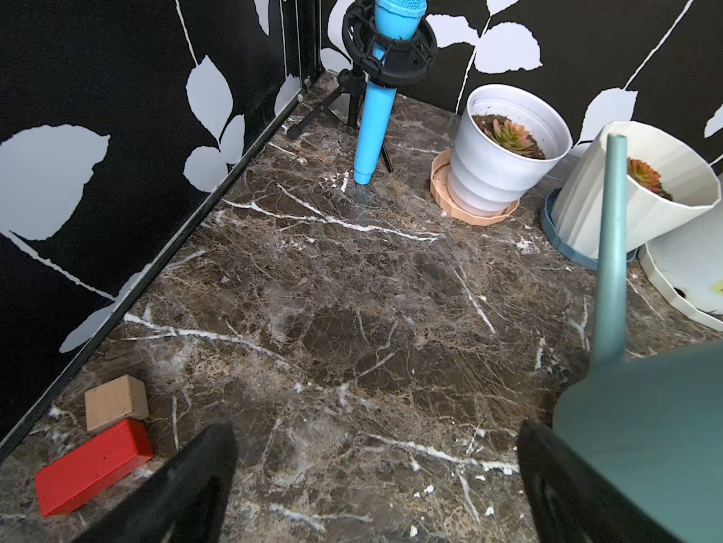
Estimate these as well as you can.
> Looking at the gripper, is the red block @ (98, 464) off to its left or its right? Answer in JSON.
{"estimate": "left"}
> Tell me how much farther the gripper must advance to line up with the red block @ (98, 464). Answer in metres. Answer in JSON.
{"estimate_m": 0.071}
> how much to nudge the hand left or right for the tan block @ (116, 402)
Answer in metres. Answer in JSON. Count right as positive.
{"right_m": -0.202}
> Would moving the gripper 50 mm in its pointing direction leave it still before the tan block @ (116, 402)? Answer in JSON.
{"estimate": true}
